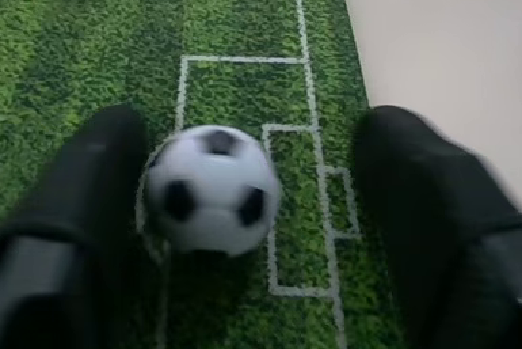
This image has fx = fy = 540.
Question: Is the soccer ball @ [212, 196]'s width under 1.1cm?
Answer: No

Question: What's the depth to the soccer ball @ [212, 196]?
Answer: ~8.5cm

